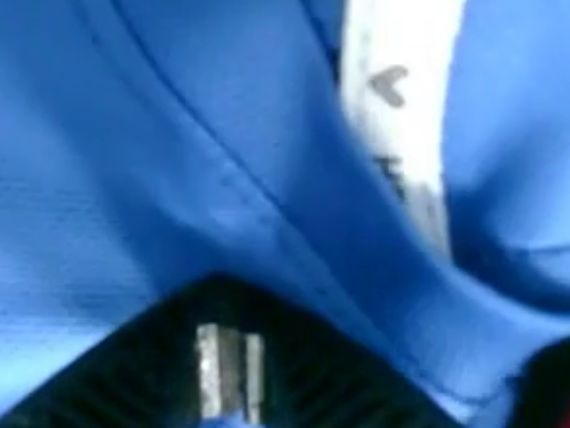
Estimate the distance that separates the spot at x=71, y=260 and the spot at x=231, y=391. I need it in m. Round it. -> 0.03 meters
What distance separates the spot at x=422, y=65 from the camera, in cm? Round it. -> 11 centimeters
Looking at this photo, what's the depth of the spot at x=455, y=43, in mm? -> 111 millimeters
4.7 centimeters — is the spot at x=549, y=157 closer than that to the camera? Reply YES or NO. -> NO
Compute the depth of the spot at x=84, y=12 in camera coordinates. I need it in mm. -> 115 millimeters
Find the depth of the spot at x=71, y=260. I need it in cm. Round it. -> 13 centimeters
